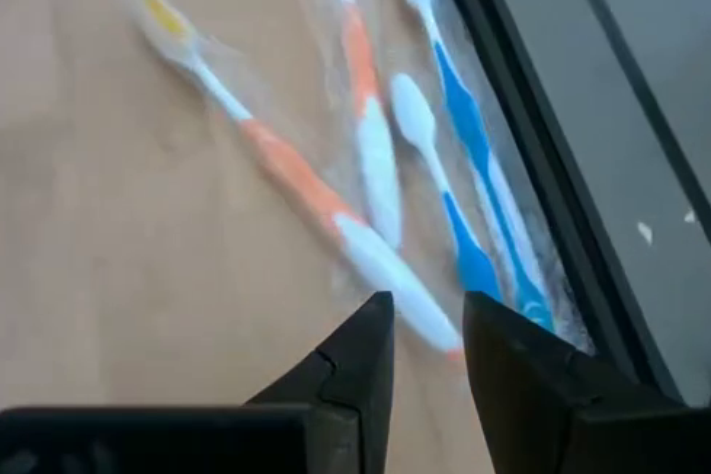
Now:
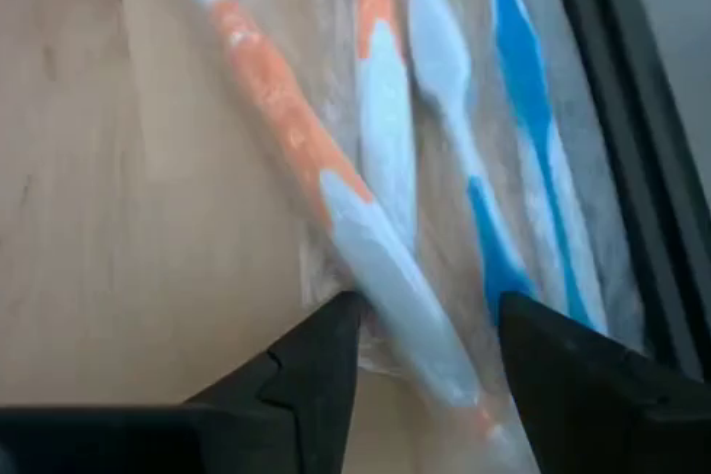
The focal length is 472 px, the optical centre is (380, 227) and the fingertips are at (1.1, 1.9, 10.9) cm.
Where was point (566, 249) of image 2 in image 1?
[510, 237]
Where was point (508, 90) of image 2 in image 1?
[459, 136]
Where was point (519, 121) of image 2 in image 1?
[468, 155]
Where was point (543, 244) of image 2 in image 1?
[494, 233]
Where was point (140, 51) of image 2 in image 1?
[219, 139]
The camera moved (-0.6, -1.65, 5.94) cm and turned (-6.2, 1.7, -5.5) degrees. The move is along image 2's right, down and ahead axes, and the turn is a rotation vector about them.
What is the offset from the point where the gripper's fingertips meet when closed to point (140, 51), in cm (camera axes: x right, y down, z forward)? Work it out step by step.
In image 1: (219, 139)
Lens distortion: small
With the camera's turn undone = (219, 139) rotated by (6.2, -1.7, 5.5) degrees = (210, 67)
Disparity in x = 210 - 140 = 70 px
Pixels from centre = 210 - 380 = -170 px
Depth = (focal length * move right - pixels from centre * move ahead) / disparity = (472 * (-0.6) - (-170) * 5.94) / 70 = (-283.2 - (-1009.8)) / 70 = 726.6 / 70 = 10.4 cm
Right of the camera = (x - centre x) * depth / focal length = (140 - 380) * 10.4 / 472 = -5.3 cm
Down from the camera = (y - centre y) * depth / focal length = (51 - 227) * 10.4 / 472 = -3.9 cm
Offset = (right, down, depth) - fingertips = (-5.3, -3.9, 10.4) - (1.1, 1.9, 10.9) = (-6.4, -5.8, -0.5) cm
Between the fingers? no
